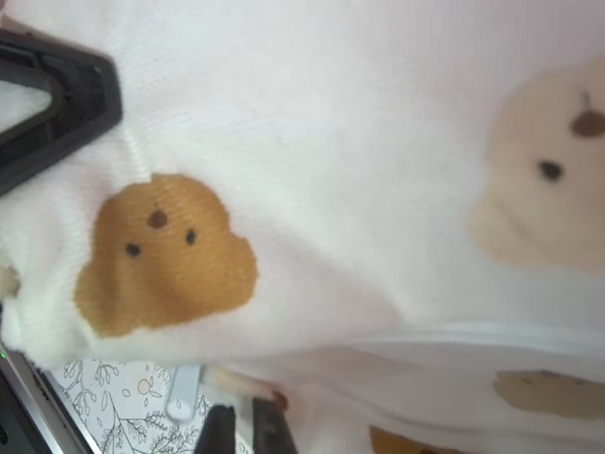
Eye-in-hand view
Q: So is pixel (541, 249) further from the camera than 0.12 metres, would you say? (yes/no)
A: no
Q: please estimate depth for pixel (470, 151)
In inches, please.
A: I'd estimate 3.4 inches.
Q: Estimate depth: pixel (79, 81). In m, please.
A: Its depth is about 0.088 metres.
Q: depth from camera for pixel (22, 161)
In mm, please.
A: About 81 millimetres from the camera.
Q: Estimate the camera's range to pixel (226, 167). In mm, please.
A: About 91 millimetres.
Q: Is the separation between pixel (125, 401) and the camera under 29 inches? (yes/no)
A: yes
